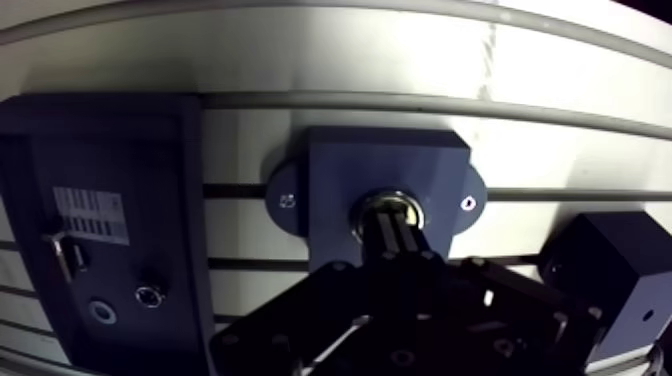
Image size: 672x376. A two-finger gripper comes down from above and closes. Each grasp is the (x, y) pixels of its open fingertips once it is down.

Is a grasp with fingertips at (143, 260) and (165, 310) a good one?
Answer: Yes

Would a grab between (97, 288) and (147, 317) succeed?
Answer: No

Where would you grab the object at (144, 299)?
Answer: [[125, 272], [181, 301]]

